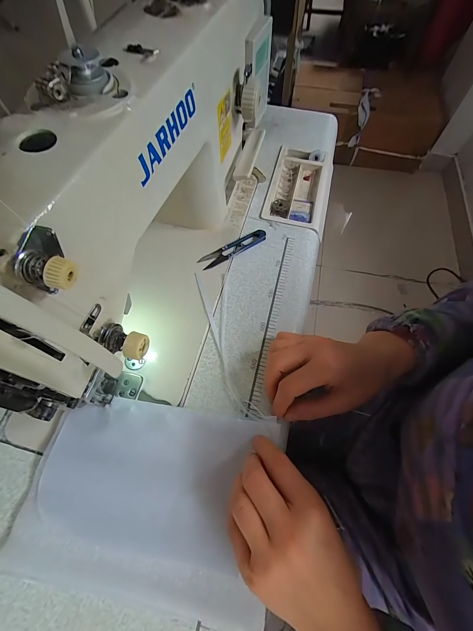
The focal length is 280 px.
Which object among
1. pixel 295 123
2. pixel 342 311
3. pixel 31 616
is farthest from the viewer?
pixel 342 311

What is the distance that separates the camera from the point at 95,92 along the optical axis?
7.29 inches

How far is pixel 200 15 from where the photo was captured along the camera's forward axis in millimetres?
262

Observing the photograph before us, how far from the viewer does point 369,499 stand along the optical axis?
39.1cm

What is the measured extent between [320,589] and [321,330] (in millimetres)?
1104

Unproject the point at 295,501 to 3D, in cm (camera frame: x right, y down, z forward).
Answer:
(4.5, 14.3, 21.6)

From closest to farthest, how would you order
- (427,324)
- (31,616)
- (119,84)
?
(119,84) < (31,616) < (427,324)

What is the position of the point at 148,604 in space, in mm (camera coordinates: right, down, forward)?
(-72, 238, 232)

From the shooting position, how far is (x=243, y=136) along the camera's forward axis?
43.0 cm

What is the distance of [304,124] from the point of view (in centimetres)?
58.2

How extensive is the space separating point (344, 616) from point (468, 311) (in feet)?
1.078

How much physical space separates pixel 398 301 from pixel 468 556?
50.33 inches

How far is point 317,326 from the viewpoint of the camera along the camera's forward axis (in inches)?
49.08

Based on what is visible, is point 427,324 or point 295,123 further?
point 295,123

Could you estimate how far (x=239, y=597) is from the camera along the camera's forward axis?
0.227 m

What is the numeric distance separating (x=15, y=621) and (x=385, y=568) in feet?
1.305

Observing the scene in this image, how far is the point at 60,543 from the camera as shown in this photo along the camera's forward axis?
24.8 cm

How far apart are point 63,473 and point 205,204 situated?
351 millimetres

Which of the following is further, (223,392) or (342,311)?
(342,311)

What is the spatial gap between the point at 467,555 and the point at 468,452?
7.1 centimetres

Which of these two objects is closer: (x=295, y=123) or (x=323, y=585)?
(x=323, y=585)

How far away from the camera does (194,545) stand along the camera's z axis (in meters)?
0.247

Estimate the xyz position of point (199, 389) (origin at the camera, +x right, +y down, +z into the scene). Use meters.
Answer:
(-0.042, 0.083, 0.317)
